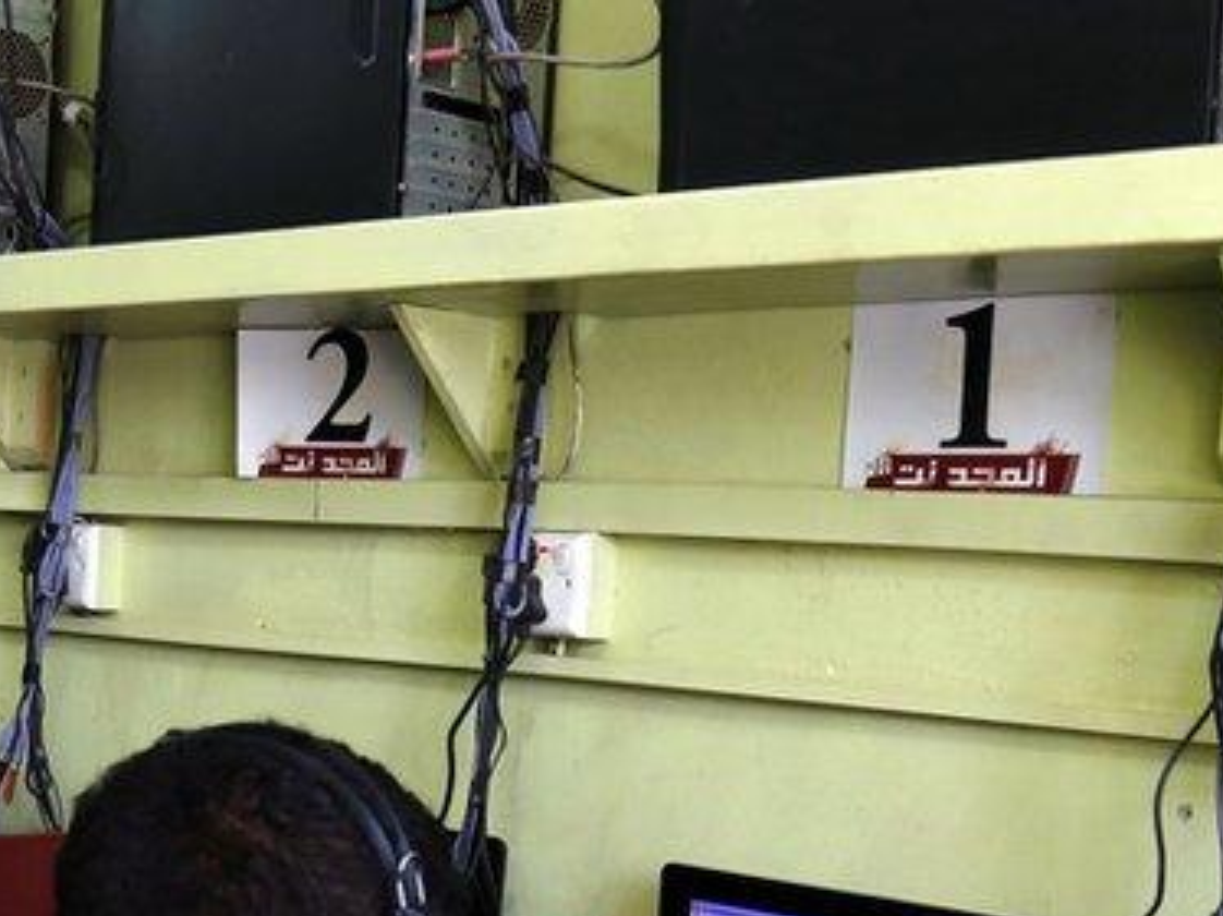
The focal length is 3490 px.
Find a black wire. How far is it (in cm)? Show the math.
Pixel: (53, 580)
Edges: (40, 816), (86, 332)
Size in pixels = sqrt((86 - 40)**2 + (816 - 332)**2) = 486 px
True size ~ 42.6 cm
Depth = focal length * true size / size in pixels = 3490 * 42.6 / 486 = 305.9 cm
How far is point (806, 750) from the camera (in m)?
2.467
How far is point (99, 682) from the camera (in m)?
3.082
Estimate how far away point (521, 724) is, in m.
2.676
